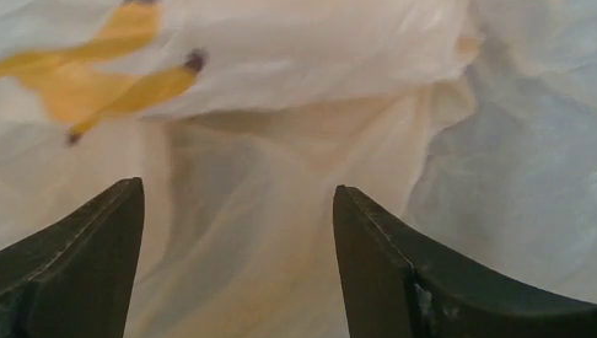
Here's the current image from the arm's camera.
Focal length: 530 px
distance camera to point column 76, row 170 (inches): 9
point column 284, row 317 observed depth (inches): 9
depth reading for point column 16, row 159 (inches): 9
lens-to-point column 506, row 33 distance (inches): 9
point column 534, row 16 camera depth (inches): 9
real distance point column 356, row 154 to point column 284, row 317 (inches): 3
est. distance point column 506, row 33 to point column 16, row 159 (inches): 9
